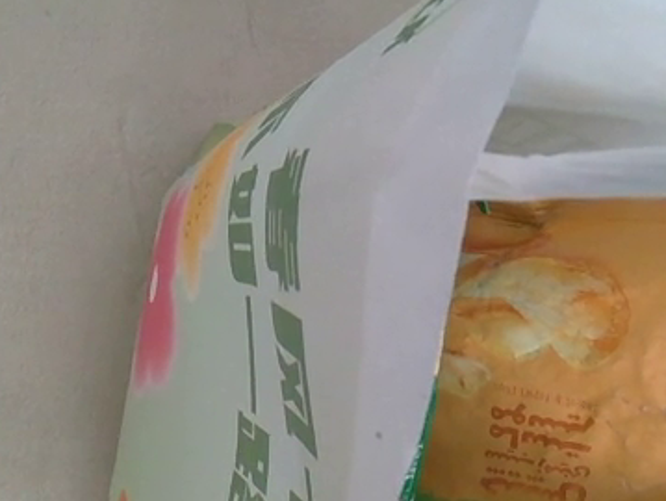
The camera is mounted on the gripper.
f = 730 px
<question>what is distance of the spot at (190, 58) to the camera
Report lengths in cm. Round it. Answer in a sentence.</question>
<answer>The camera is separated from the spot at (190, 58) by 33 centimeters.</answer>
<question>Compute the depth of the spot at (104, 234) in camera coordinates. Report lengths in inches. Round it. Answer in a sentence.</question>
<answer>The estimated depth of the spot at (104, 234) from the camera is 12 inches.</answer>
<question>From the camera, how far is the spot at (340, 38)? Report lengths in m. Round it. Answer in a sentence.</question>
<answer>From where the picture was taken, the spot at (340, 38) is about 0.36 meters away.</answer>
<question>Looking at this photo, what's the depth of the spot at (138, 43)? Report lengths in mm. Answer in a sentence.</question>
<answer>The spot at (138, 43) has a depth from the camera of 324 millimeters.</answer>
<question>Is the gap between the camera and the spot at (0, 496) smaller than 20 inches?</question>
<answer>yes</answer>
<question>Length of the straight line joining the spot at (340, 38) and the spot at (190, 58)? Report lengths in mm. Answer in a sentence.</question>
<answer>The vector from the spot at (340, 38) to the spot at (190, 58) has a length of 74 millimeters.</answer>
